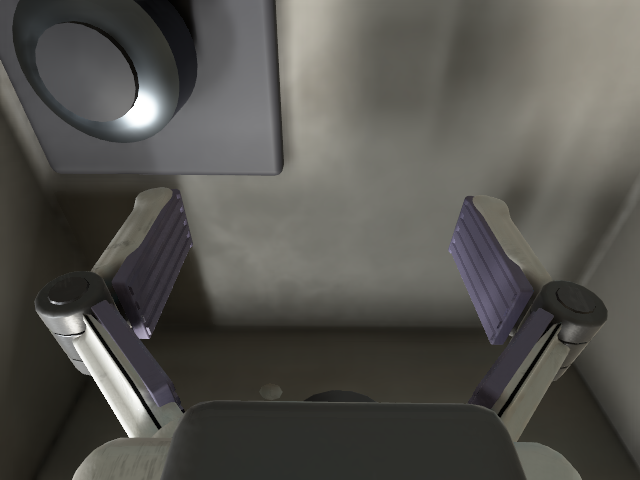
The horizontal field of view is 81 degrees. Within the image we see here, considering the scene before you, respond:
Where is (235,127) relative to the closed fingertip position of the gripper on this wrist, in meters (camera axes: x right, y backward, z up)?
(-0.044, -0.057, 0.050)

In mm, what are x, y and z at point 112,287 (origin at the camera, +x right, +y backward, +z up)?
(-55, -101, -13)

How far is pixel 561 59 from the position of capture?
187mm

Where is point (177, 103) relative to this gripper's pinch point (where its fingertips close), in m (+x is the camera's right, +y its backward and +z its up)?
(-0.059, -0.017, 0.048)

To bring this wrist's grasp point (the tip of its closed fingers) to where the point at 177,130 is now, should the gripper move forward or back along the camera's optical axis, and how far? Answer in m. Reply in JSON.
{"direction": "forward", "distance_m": 0.058}

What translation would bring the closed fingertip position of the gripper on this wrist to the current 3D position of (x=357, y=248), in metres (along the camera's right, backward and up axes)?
(0.025, -0.124, -0.013)

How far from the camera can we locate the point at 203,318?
1.001 ft

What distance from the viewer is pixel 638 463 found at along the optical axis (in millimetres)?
231

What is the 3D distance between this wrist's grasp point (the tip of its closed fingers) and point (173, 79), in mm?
80

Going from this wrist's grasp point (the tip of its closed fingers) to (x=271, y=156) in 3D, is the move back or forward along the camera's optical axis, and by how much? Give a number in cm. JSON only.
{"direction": "forward", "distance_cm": 6.7}

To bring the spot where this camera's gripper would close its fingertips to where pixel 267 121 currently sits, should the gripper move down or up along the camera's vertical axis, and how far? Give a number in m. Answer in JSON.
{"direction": "up", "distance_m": 0.053}

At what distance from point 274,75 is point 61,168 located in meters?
0.130

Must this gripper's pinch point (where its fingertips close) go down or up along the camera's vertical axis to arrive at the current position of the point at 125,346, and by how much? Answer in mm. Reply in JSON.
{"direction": "down", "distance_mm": 30}

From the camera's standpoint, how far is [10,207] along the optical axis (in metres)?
0.204

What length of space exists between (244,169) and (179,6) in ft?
0.259

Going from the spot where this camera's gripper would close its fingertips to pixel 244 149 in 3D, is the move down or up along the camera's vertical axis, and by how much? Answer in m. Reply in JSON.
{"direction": "up", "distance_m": 0.041}

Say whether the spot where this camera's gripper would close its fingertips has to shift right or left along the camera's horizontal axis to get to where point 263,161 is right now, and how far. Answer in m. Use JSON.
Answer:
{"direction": "left", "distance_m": 0.032}

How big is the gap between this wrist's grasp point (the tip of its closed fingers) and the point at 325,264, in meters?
0.136

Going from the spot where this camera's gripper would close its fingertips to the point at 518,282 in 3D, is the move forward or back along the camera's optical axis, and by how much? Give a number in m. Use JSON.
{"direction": "back", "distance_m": 0.039}
